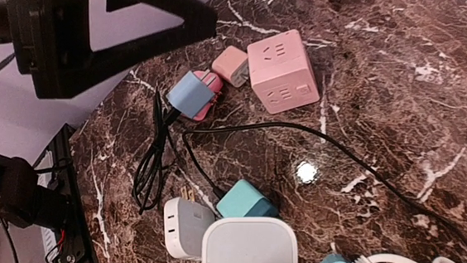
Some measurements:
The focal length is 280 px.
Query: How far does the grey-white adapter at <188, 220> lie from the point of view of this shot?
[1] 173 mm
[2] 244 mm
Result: [2]
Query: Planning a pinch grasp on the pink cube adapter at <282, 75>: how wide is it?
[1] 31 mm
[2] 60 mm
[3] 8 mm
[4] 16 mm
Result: [2]
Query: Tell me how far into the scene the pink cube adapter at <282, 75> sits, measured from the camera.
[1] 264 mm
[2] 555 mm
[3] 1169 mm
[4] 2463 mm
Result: [1]
